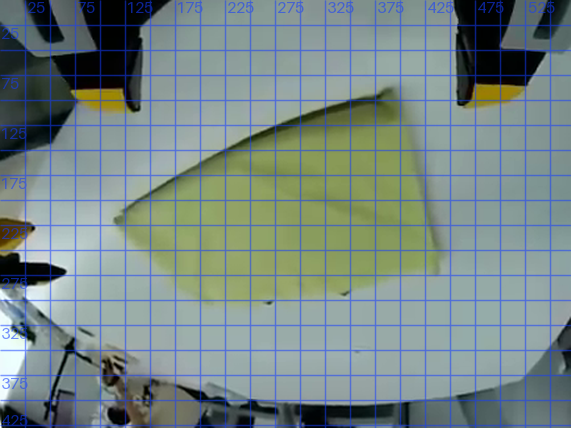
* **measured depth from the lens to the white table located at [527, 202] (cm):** 21
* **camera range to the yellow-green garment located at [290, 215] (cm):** 28
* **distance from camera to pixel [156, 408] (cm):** 120
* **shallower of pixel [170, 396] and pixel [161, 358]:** pixel [161, 358]
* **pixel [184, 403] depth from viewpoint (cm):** 125
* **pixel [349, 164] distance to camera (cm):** 23
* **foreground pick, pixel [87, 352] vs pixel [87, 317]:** pixel [87, 317]
